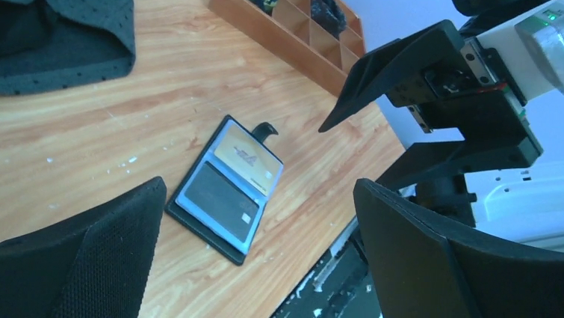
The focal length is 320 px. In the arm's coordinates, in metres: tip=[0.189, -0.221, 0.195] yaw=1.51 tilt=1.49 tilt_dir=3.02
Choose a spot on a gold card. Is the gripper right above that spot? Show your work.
Gold card: pixel (239, 151)
Where the gripper would land: (127, 260)
Offset right in the image ≈ 0.096 m
Offset up in the image ≈ 0.140 m
Image right, in the arm's axes = (cos(yaw), sin(yaw)) = (cos(1.51), sin(1.51)) = (0.061, 0.998)
Image up, in the arm's axes = (-sin(yaw), cos(yaw)) = (-0.998, 0.061)
Move = offset right × image right + offset up × image up = 0.096 × (0.061, 0.998) + 0.140 × (-0.998, 0.061) = (-0.134, 0.104) m
Goal = tip + move = (0.189, -0.221) + (-0.134, 0.104) = (0.055, -0.117) m
Length of the move = √((-0.134)² + 0.104²) = 0.170 m
Lined up (within 0.02 m)? 0.170 ≥ 0.02, so no
